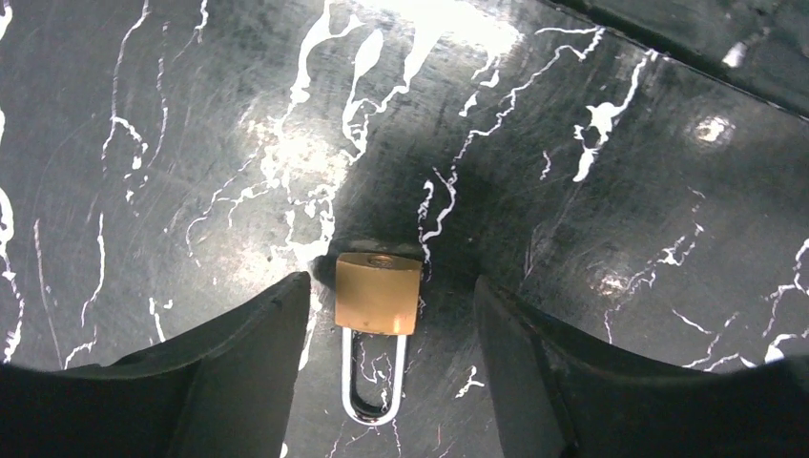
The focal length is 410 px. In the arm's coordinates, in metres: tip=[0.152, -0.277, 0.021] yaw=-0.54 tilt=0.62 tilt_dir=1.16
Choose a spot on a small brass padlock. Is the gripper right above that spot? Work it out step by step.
Small brass padlock: pixel (378, 293)
Spot straight below the gripper: (390, 281)
Offset right in the picture ≈ -0.004 m
Offset up in the picture ≈ -0.001 m
Picture right, in the arm's axes = (cos(yaw), sin(yaw)) = (cos(-0.54), sin(-0.54)) = (0.858, -0.514)
Picture up, in the arm's axes = (-sin(yaw), cos(yaw)) = (0.514, 0.858)
Move = offset right × picture right + offset up × picture up = -0.004 × (0.858, -0.514) + (-0.001) × (0.514, 0.858) = (-0.004, 0.001) m
Target = tip + move = (0.152, -0.277) + (-0.004, 0.001) = (0.148, -0.276) m
Distance to move = √((-0.004)² + 0.001²) = 0.004 m
Lined up (within 0.02 m)? 0.004 < 0.02, so yes
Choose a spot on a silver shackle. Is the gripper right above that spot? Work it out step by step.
Silver shackle: pixel (372, 381)
Spot straight below the gripper: (390, 281)
Offset right in the picture ≈ -0.009 m
Offset up in the picture ≈ -0.046 m
Picture right, in the arm's axes = (cos(yaw), sin(yaw)) = (cos(-0.54), sin(-0.54)) = (0.858, -0.514)
Picture up, in the arm's axes = (-sin(yaw), cos(yaw)) = (0.514, 0.858)
Move = offset right × picture right + offset up × picture up = -0.009 × (0.858, -0.514) + (-0.046) × (0.514, 0.858) = (-0.031, -0.035) m
Target = tip + move = (0.152, -0.277) + (-0.031, -0.035) = (0.121, -0.312) m
Distance to move = √((-0.031)² + (-0.035)²) = 0.047 m
Lined up (within 0.02 m)? 0.047 ≥ 0.02, so no
